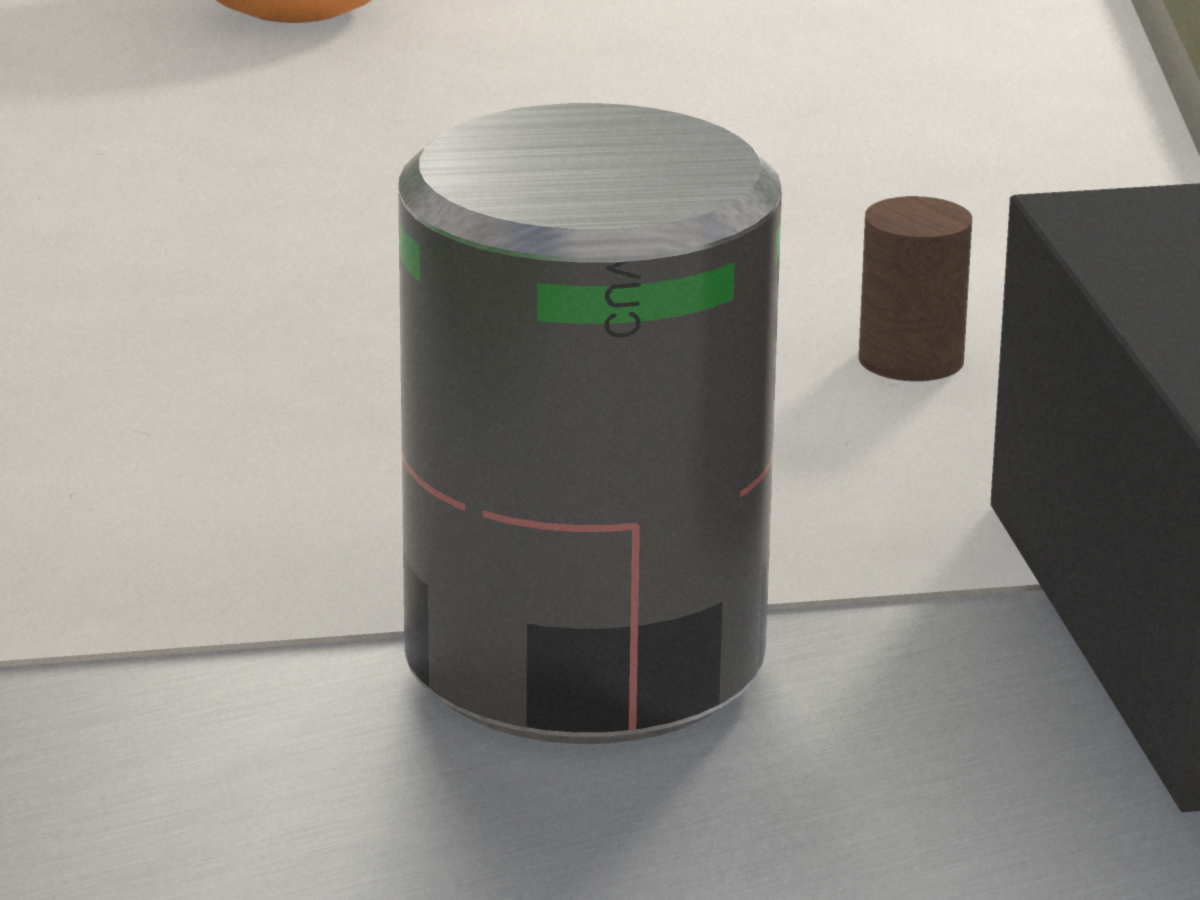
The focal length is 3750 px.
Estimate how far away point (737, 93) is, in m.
1.071
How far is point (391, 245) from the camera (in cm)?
96.7
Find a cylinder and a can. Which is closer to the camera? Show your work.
Cylinder: at (914, 288), depth ≈ 88.5 cm
Can: at (587, 418), depth ≈ 70.5 cm
Depths: 70.5 < 88.5
Closer to the camera: can
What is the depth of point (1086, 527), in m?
0.765
